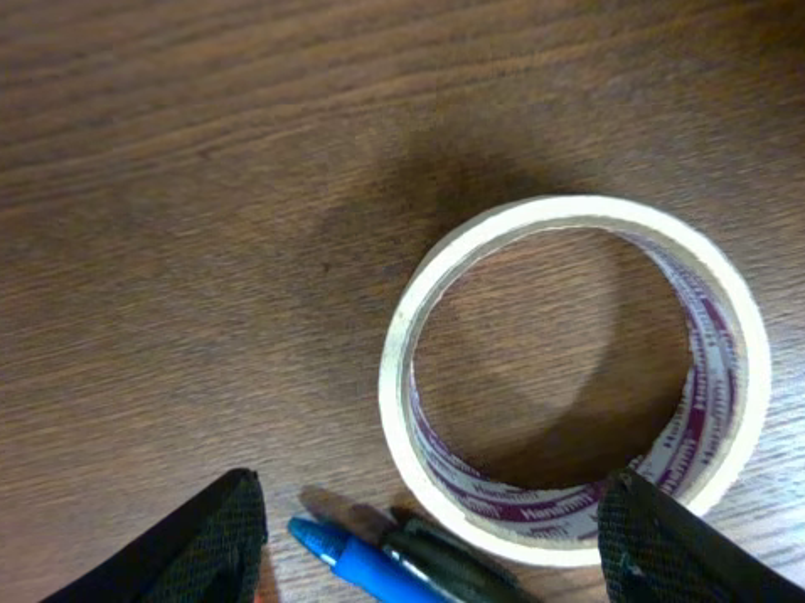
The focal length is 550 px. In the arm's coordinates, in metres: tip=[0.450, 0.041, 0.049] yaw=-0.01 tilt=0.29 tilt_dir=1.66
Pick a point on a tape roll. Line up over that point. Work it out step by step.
Tape roll: pixel (531, 526)
Spot straight below the gripper: (440, 385)
Error right in the image ≈ 0.024 m
Error up in the image ≈ -0.031 m
Image right, in the arm's axes = (cos(yaw), sin(yaw)) = (cos(-0.01), sin(-0.01)) = (1.000, -0.010)
Image up, in the arm's axes = (-sin(yaw), cos(yaw)) = (0.010, 1.000)
Move = error right * image right + error up * image up = 0.024 * (1.000, -0.010) + (-0.031) * (0.010, 1.000) = (0.024, -0.031) m
Goal = tip + move = (0.450, 0.041) + (0.024, -0.031) = (0.474, 0.010) m
Length of the move = sqrt(0.024^2 + (-0.031)^2) = 0.039 m
Lined up before the move (within 0.02 m)? 0.039 >= 0.02, so no
